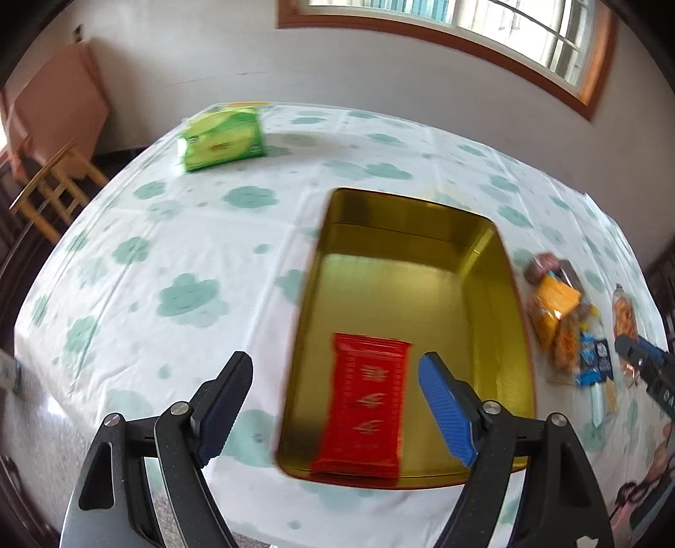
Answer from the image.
Prompt: Work out how far the spot at (494, 190) is from the camera's viewpoint. (in cm)
Response: About 35.5 cm.

Prompt: i need the depth for the spot at (125, 259)
(in cm)
Response: About 23.3 cm.

Prompt: I need to know which of the spot at (435, 338) and the spot at (144, 208) is farther from the camera.
Response: The spot at (144, 208).

